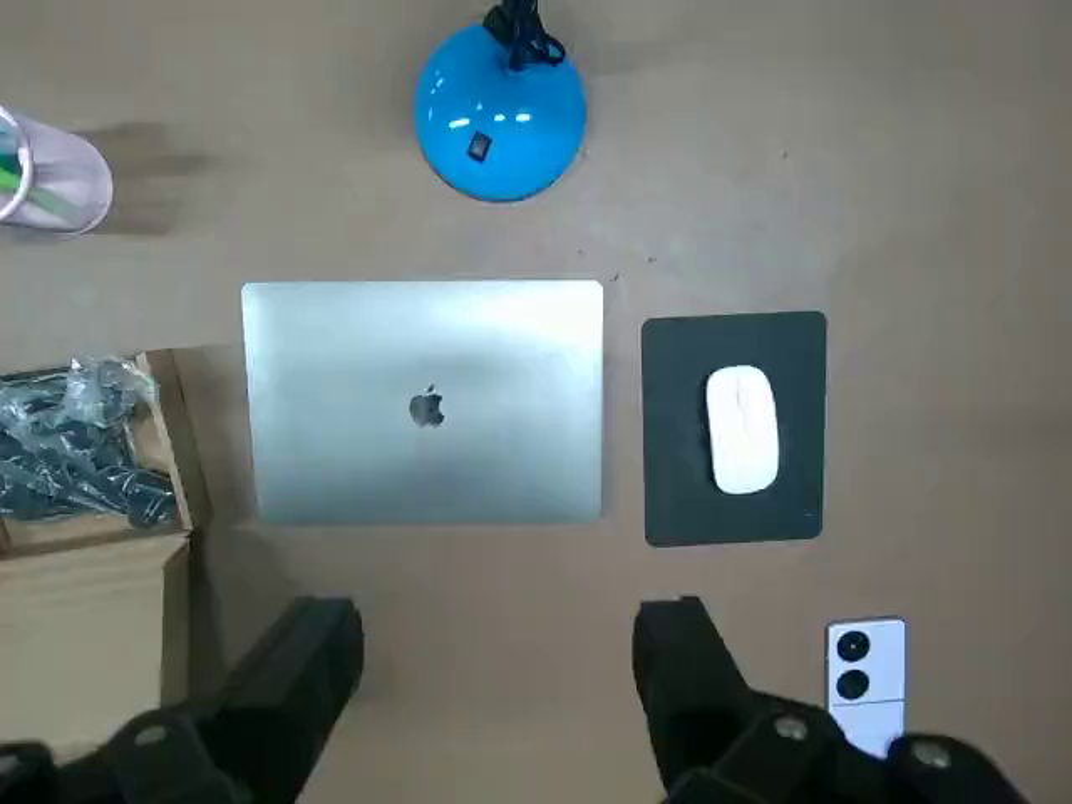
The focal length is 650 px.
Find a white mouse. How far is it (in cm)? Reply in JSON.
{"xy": [741, 431], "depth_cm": 55.1}
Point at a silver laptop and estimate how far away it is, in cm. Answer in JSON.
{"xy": [426, 402], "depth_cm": 56.0}
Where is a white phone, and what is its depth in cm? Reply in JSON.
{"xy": [866, 677], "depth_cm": 61.3}
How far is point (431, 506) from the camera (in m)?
0.575
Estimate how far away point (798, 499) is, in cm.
58.7
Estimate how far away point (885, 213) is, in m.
0.550
